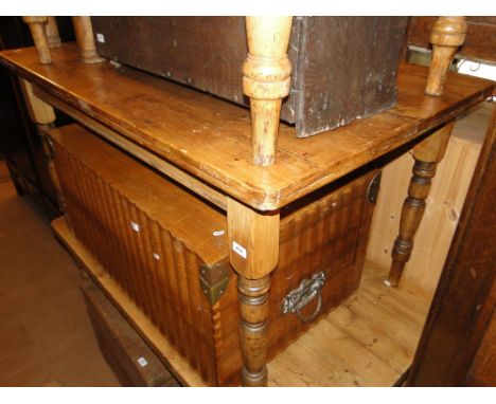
- From where this photo was taken, how far away is the turned wooden leg at [253, 282]?
(a) 2.0 m
(b) 1.4 m
- b
